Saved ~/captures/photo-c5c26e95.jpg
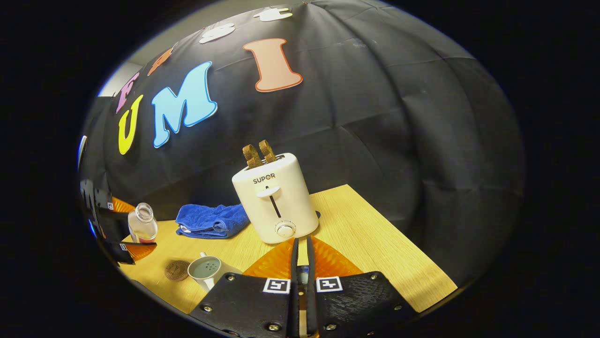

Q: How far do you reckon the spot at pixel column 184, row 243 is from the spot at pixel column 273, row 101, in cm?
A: approx. 56.5cm
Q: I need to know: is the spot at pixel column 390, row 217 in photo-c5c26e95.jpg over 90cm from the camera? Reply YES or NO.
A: NO
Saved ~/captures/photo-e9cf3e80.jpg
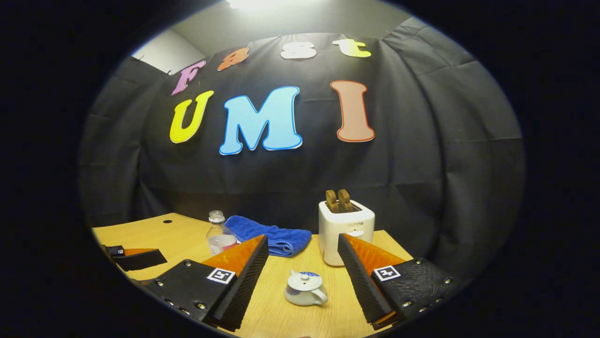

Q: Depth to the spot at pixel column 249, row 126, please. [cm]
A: approx. 54.3cm
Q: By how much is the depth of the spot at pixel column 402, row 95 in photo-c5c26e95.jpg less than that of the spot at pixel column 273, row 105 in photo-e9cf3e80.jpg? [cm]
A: 26.3cm
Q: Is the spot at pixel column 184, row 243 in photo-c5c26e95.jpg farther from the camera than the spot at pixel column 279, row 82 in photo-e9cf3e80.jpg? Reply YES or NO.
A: NO
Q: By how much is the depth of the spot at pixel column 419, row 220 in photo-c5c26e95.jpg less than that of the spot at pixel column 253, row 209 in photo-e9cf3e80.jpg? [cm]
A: 19.7cm
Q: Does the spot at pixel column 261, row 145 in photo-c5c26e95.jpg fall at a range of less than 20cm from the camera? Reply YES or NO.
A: NO
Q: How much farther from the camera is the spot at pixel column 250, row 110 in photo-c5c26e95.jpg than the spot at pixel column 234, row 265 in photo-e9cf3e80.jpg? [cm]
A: 34.3cm
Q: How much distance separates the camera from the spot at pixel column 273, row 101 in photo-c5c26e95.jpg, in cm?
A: approx. 42.7cm
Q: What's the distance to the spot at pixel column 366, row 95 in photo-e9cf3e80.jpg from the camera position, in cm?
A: approx. 53.2cm
